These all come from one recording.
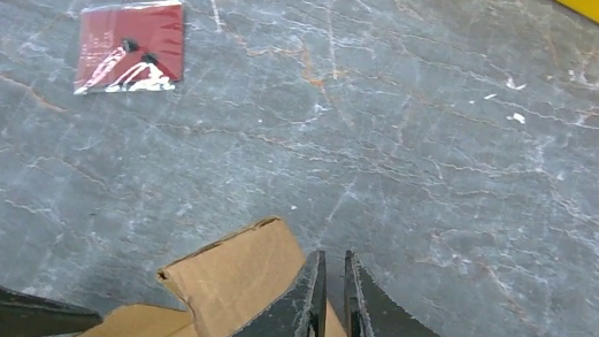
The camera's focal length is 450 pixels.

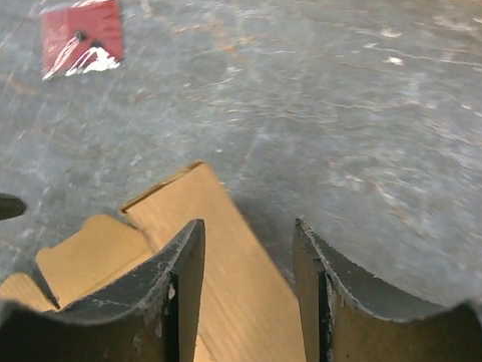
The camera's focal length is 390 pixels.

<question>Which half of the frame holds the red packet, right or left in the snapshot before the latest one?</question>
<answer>Left.</answer>
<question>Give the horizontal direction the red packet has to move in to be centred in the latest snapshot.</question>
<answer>Right.</answer>
